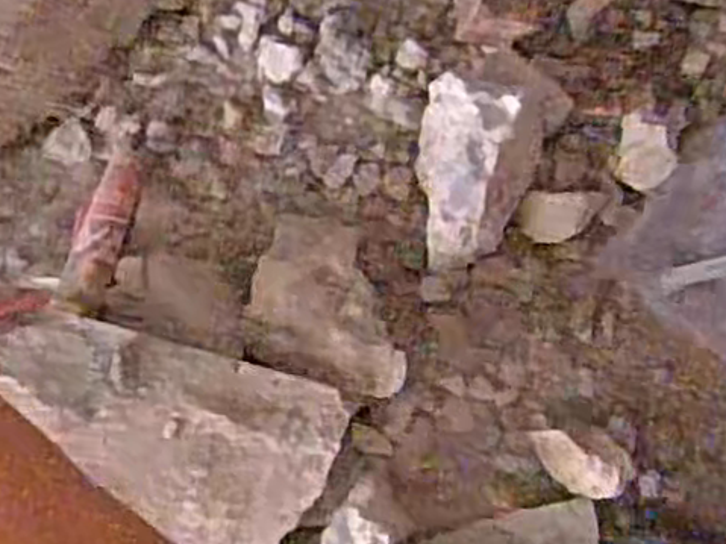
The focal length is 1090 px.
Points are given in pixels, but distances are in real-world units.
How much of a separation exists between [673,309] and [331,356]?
0.706 ft

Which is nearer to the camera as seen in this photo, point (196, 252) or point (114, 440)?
point (114, 440)

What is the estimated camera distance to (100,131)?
660mm

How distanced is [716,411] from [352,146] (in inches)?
10.70

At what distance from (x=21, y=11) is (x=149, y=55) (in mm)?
130

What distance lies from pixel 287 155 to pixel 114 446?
21.1 centimetres

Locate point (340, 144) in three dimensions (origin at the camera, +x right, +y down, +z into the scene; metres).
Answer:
(-0.014, -0.079, 0.678)

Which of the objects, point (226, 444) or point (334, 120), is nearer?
point (226, 444)

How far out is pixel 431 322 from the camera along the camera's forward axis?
25.22 inches

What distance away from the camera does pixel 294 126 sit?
26.76 inches

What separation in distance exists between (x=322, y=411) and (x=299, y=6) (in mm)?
263

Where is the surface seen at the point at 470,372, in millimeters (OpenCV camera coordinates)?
(63, 59, 638)

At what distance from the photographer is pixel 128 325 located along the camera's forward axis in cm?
59.0

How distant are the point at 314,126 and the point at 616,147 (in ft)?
0.614

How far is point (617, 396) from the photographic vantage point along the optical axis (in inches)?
25.29

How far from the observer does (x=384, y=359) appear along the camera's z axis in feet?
1.951

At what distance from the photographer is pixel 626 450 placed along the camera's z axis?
63.0 centimetres

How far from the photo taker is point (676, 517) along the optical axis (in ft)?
2.026

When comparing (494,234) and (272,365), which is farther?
(494,234)

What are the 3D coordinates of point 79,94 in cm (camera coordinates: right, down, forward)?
(-17.0, -10.6, 65.7)

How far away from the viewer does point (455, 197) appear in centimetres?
61.7
